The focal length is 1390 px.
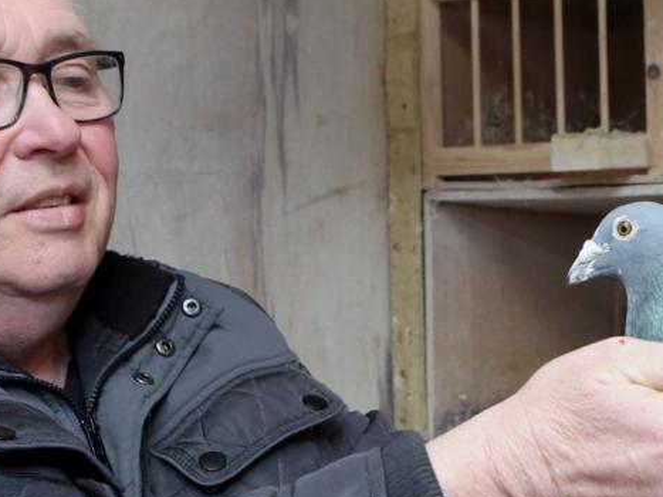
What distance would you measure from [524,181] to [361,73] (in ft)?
1.01

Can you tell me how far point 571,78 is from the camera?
270 centimetres

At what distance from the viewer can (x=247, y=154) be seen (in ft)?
6.44

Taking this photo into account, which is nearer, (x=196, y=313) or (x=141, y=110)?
(x=196, y=313)

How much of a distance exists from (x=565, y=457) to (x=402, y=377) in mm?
1441

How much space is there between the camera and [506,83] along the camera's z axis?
2.48 metres

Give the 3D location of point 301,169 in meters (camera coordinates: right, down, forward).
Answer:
(-0.04, -0.12, 2.06)

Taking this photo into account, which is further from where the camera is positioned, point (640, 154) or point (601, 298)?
point (601, 298)

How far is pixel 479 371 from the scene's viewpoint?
2.35m

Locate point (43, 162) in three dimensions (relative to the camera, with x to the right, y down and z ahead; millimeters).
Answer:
(-230, -68, 1119)

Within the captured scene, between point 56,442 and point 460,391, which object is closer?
point 56,442

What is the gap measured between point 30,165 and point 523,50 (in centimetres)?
155

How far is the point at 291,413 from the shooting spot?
3.95 feet

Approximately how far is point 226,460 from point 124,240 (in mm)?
675

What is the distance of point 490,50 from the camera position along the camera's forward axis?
2.41m

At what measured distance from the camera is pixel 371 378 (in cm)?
220

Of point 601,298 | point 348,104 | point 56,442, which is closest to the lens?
point 56,442

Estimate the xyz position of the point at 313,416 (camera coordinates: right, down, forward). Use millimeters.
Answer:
(-16, 145, 1205)

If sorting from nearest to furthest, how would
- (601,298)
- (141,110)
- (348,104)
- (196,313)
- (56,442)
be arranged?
1. (56,442)
2. (196,313)
3. (141,110)
4. (348,104)
5. (601,298)

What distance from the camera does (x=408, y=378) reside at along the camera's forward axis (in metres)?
2.24

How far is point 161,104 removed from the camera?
72.0 inches

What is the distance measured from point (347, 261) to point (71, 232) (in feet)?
3.47

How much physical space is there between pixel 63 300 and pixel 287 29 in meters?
0.98
